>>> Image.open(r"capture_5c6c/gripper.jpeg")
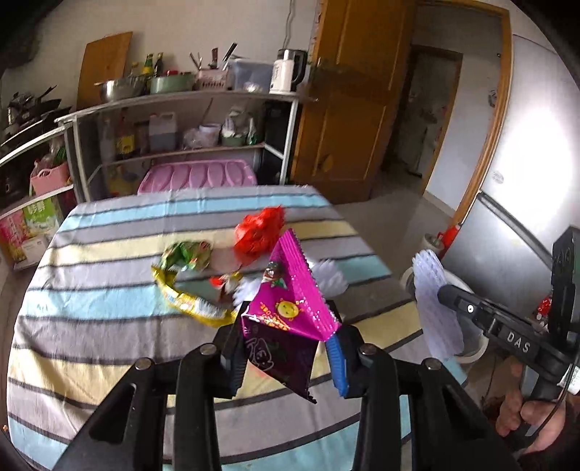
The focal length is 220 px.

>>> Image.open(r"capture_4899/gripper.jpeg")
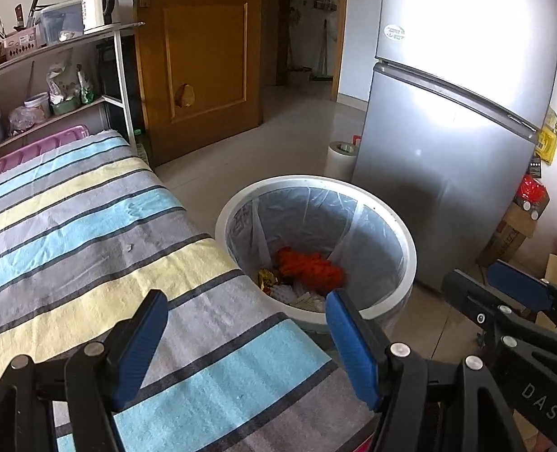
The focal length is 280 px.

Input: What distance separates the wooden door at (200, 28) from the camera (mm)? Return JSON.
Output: {"result_mm": 1048}
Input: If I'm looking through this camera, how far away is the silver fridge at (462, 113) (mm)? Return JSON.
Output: {"result_mm": 529}
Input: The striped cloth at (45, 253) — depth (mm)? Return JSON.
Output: {"result_mm": 199}
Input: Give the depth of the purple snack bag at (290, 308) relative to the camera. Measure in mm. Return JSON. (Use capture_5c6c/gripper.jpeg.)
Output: {"result_mm": 97}
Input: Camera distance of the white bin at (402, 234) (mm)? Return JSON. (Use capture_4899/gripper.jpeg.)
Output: {"result_mm": 333}
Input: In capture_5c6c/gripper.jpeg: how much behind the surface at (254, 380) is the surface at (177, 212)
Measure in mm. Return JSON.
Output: {"result_mm": 183}
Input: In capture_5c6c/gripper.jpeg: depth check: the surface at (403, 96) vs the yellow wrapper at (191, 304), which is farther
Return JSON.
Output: {"result": "surface at (403, 96)"}
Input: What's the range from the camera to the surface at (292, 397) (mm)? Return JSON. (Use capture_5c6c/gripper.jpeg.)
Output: {"result_mm": 170}
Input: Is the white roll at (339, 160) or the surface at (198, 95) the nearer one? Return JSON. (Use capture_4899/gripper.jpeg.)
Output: {"result": "white roll at (339, 160)"}
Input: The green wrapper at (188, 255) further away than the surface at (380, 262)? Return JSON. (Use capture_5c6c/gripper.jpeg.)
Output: {"result": false}
